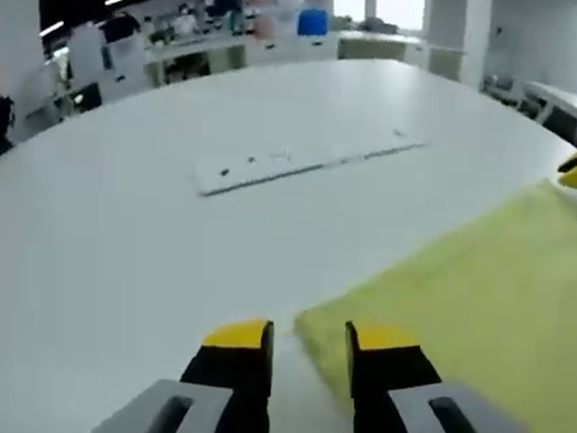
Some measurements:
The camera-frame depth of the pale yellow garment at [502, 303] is 0.135 meters.
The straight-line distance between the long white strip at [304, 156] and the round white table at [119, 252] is 0.213 meters.
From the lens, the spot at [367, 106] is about 0.422 meters away.
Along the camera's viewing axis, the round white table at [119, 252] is 0.201 meters out.
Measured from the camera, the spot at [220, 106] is 0.457 meters away.
